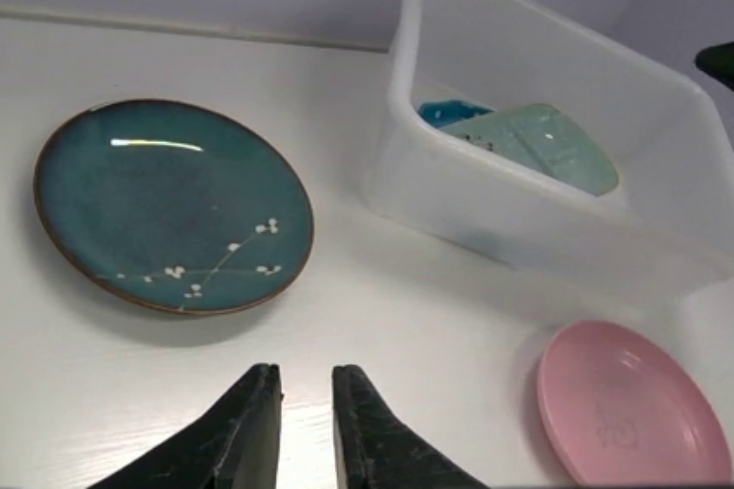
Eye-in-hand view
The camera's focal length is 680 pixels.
(1) Measured horizontally, which side edge of the photo is a longer distance from the scalloped blue plate at (164, 201): right or left?
A: left
B: right
Solution: B
(2) Which side edge of the image, right or left, would the scalloped blue plate at (164, 201) reach if pushed sideways along the longest route out?
A: left
B: right
Solution: B
